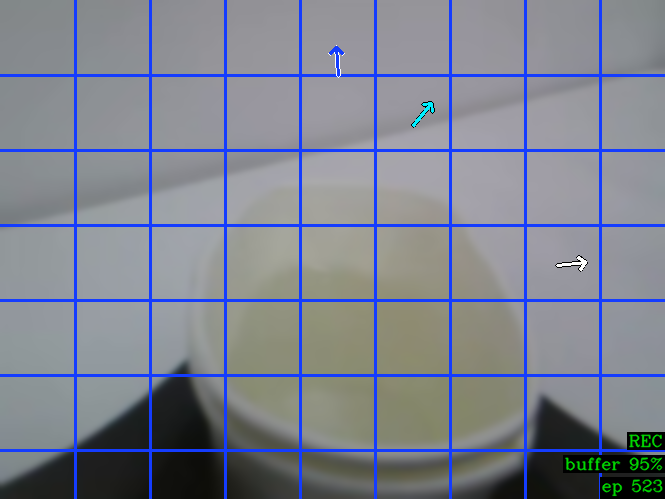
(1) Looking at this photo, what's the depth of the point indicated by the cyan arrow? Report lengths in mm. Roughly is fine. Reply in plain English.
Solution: The point indicated by the cyan arrow has a depth from the camera of 497 mm.
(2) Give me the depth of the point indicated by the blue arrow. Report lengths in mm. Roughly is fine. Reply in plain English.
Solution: The point indicated by the blue arrow sits 410 mm from the camera.
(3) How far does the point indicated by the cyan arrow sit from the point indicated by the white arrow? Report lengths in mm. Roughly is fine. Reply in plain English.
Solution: The vector from the point indicated by the white arrow to the point indicated by the cyan arrow has a length of 244 mm.
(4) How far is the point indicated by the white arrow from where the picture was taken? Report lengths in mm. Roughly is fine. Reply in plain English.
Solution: Seen from the camera, the point indicated by the white arrow lies at a depth of 307 mm.
